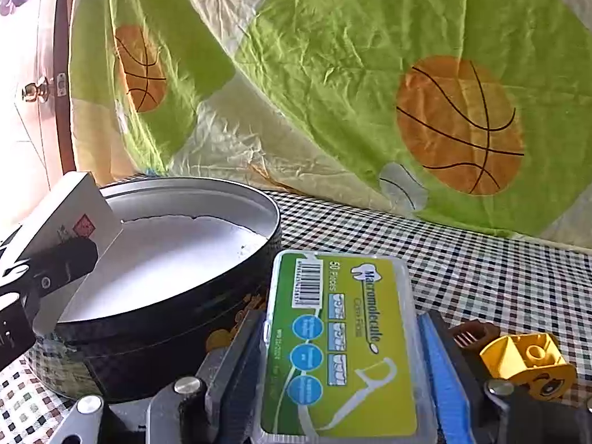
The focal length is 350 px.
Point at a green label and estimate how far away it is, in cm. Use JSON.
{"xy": [336, 366], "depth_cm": 9.6}
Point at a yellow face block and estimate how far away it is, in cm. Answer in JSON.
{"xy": [531, 361], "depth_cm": 17.2}
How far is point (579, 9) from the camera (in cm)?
25.6
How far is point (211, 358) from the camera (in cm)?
8.6
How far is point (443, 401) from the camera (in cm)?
8.4
